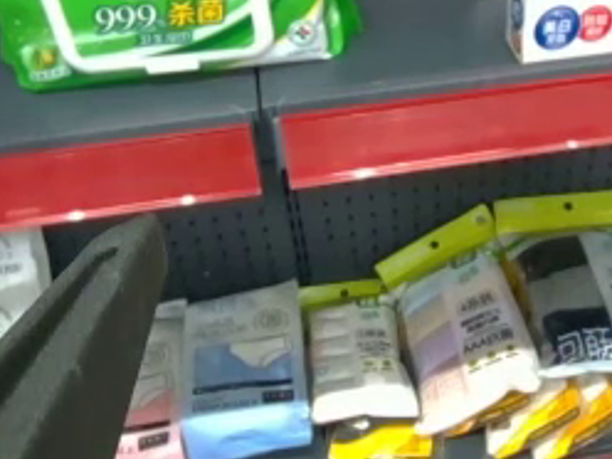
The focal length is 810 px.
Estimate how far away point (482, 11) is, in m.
0.505
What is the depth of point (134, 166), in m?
0.434
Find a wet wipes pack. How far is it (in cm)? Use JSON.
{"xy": [248, 418], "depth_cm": 73.6}
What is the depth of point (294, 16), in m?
0.447
